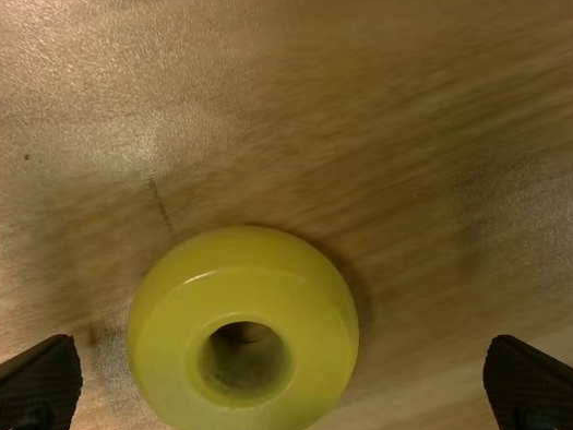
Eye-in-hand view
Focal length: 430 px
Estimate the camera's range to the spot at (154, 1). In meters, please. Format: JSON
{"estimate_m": 0.079}
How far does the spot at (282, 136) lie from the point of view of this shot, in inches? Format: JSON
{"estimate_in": 3.5}
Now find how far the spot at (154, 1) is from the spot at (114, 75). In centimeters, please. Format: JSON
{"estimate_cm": 1.6}
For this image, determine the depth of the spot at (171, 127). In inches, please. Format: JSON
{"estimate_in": 3.4}
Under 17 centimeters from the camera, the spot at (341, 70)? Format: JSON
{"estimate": true}
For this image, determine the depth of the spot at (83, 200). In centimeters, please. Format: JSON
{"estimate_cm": 8.9}
